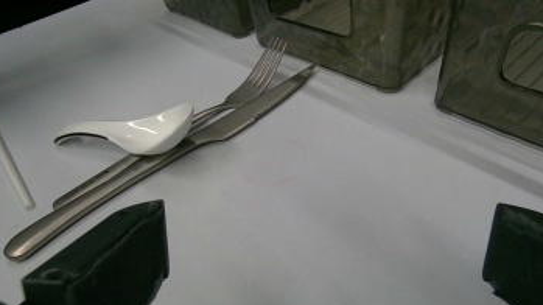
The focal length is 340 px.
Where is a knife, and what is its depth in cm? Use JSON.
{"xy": [35, 237], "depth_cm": 19.1}
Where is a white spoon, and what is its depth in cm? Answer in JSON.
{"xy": [150, 136], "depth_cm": 21.0}
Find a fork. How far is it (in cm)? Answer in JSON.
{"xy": [252, 86], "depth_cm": 26.1}
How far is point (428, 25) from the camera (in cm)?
22.0
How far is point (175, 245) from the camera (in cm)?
17.9
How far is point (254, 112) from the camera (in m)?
0.24
